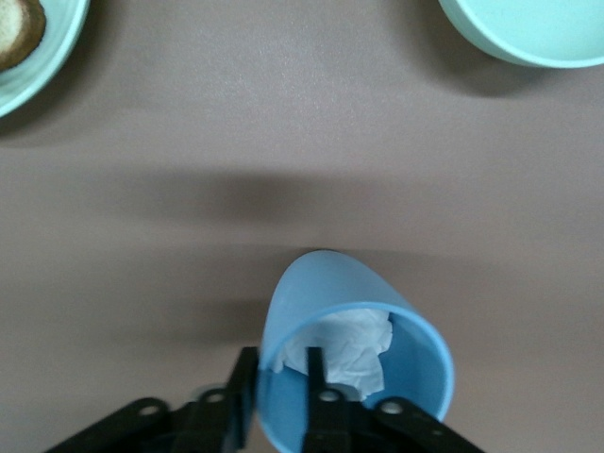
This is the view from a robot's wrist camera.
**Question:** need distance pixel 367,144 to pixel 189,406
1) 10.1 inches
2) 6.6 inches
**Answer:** 2

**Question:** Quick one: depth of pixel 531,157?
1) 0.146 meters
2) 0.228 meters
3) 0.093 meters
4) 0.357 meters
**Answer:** 2

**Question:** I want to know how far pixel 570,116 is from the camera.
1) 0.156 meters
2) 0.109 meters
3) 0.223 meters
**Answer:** 3

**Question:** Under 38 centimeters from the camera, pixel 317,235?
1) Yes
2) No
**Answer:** 1

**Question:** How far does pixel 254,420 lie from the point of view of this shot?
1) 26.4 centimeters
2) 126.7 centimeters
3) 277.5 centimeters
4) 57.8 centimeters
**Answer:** 1

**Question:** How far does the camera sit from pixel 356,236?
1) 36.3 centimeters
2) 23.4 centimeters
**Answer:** 2

